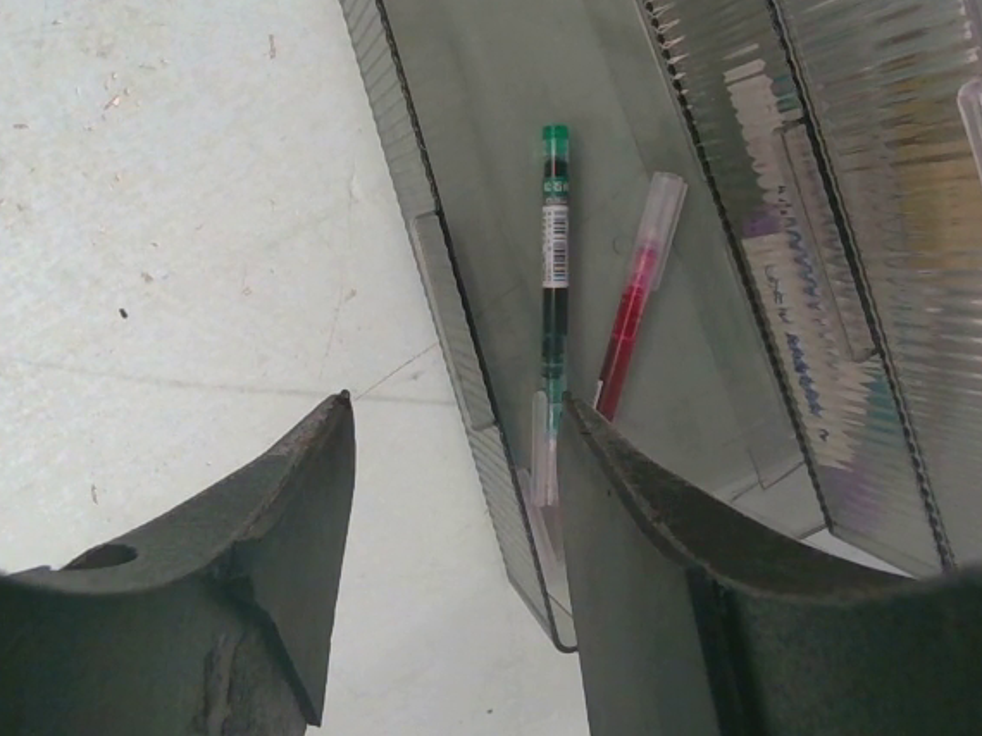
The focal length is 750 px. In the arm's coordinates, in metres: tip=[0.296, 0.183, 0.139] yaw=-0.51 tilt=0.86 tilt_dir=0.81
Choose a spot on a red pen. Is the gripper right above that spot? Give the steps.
Red pen: pixel (667, 187)
Where the gripper would land: (359, 349)
Gap right in the image ≈ 0.114 m
Gap up in the image ≈ 0.060 m
Image right, in the arm's axes = (cos(yaw), sin(yaw)) = (cos(-0.51), sin(-0.51)) = (0.873, -0.488)
Image up, in the arm's axes = (-sin(yaw), cos(yaw)) = (0.488, 0.873)
Move = gap right × image right + gap up × image up = 0.114 × (0.873, -0.488) + 0.060 × (0.488, 0.873) = (0.129, -0.003) m
Target = tip + move = (0.296, 0.183) + (0.129, -0.003) = (0.425, 0.180) m
Length of the move = √(0.129² + (-0.003)²) = 0.129 m
Lined up (within 0.02 m)? 0.129 ≥ 0.02, so no
